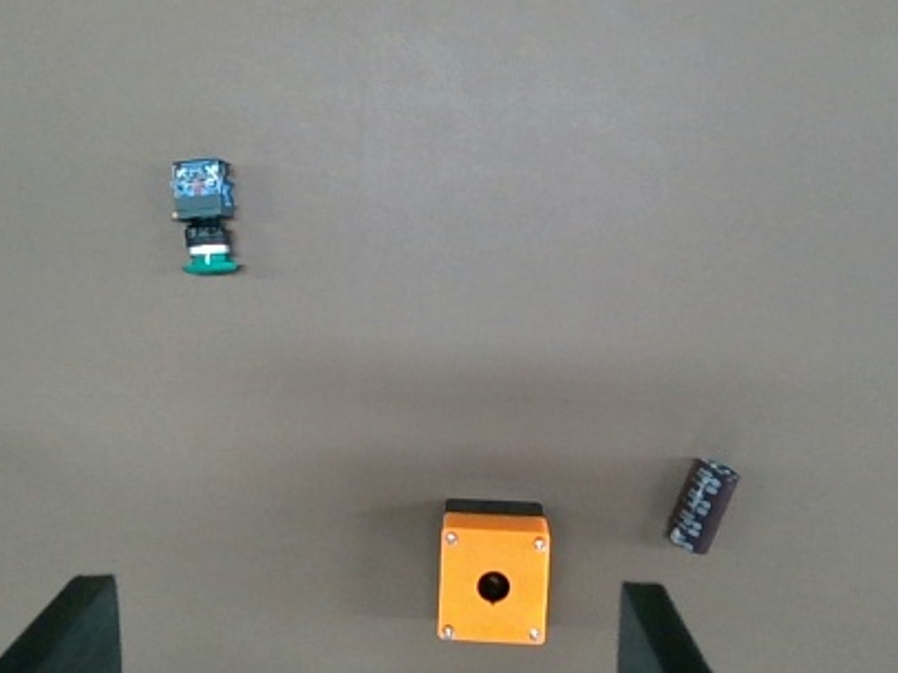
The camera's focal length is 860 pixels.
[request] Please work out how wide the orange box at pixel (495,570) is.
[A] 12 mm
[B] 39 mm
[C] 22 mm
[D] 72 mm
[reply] D
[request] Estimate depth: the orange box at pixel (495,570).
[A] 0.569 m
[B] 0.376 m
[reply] A
